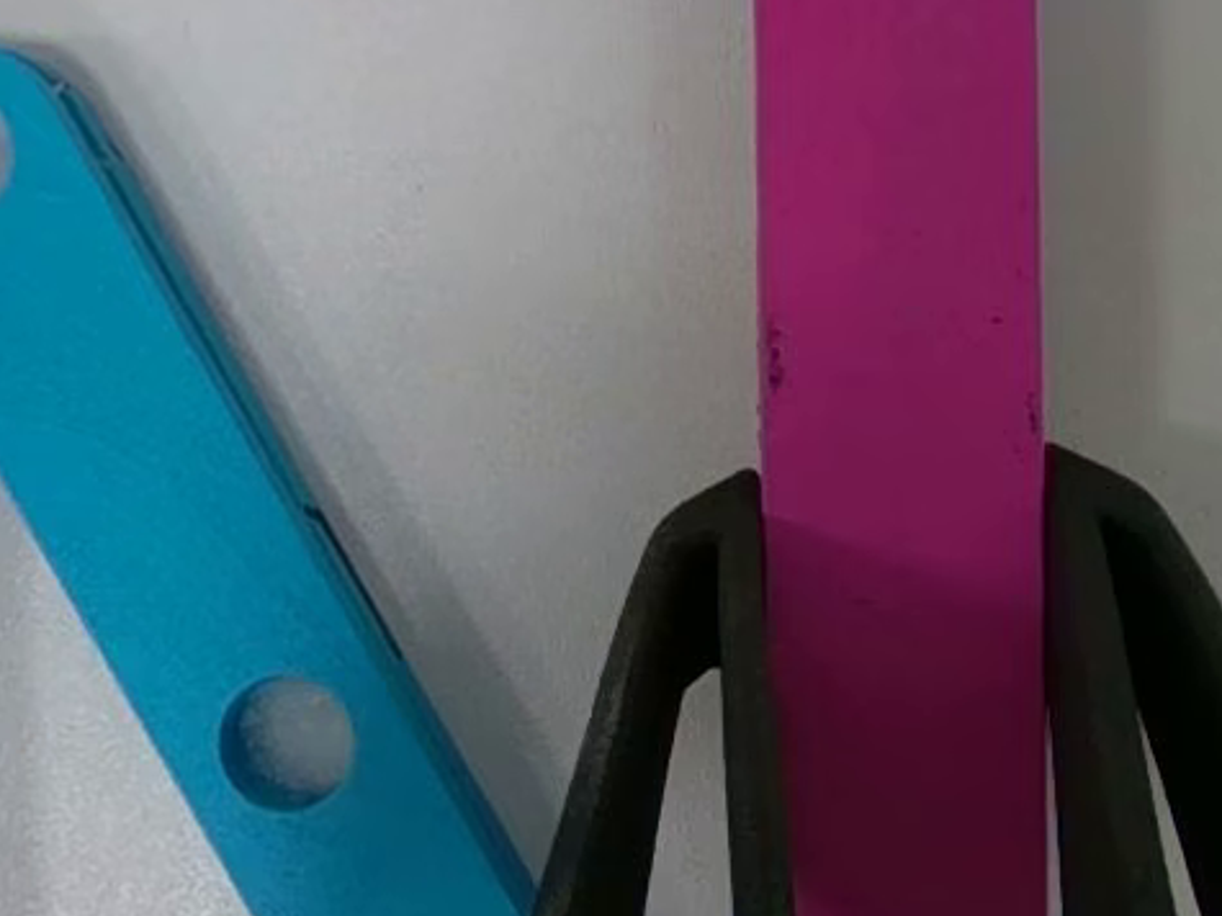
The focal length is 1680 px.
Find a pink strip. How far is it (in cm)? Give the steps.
Position in the image: (899, 16)
Edges: (765, 487), (1043, 482)
Size in the image = sqrt((1043 - 765)**2 + (487 - 482)**2) = 278 px
Actual size ~ 1.9 cm
Distance = focal length * actual size / size in the image = 1680 * 1.9 / 278 = 11.5 cm
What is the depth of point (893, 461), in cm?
11.5
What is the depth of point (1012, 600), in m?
0.116
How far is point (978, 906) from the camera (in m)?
0.119
